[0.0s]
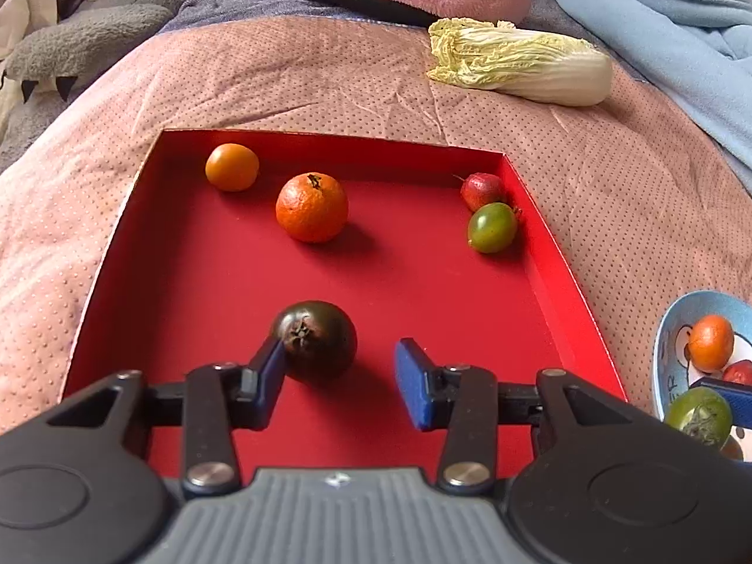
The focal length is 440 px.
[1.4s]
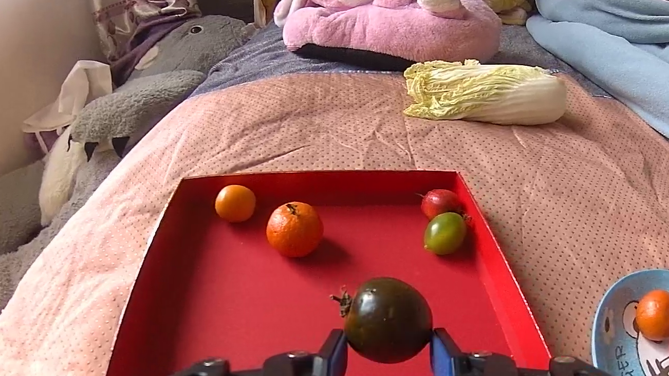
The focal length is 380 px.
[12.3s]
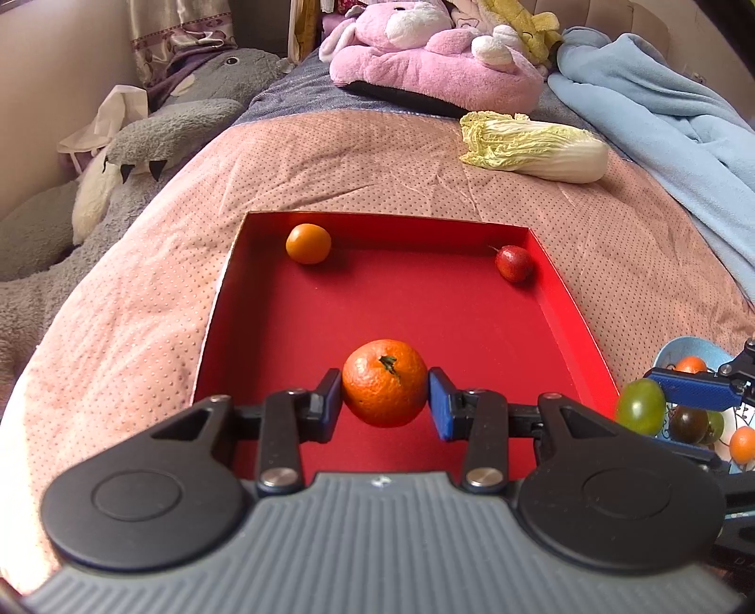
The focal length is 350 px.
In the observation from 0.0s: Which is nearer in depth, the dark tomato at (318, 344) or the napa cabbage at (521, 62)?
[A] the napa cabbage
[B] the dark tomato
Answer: B
